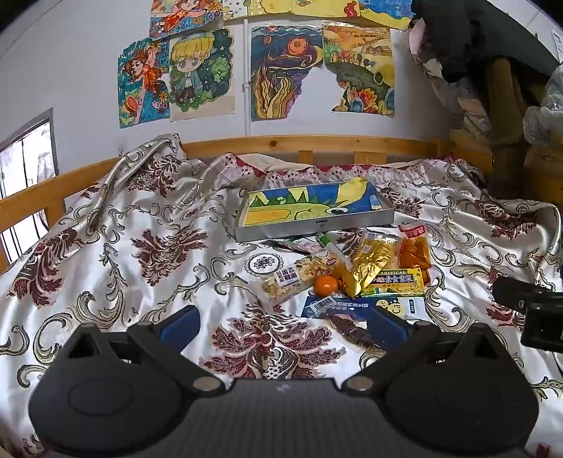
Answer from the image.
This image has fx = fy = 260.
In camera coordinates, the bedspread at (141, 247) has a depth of 0.421 m.
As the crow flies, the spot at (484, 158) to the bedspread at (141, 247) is 0.895 m.
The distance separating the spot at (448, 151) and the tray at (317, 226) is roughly 0.653 m.
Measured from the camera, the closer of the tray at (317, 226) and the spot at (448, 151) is the tray at (317, 226).
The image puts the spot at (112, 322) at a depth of 0.261 m.
